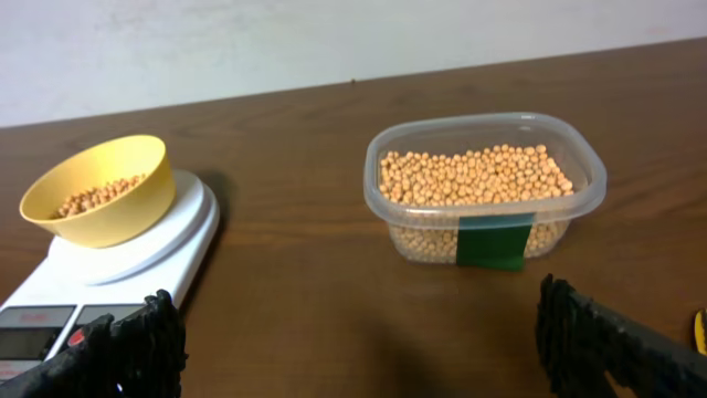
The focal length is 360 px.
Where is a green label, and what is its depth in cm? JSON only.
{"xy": [489, 247], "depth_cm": 24.9}
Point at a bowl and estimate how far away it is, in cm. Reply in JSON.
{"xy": [128, 156], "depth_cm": 35.0}
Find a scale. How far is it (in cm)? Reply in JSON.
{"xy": [86, 282], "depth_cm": 29.1}
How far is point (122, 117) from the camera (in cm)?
62.3
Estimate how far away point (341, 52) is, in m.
0.55
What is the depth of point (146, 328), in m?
0.08
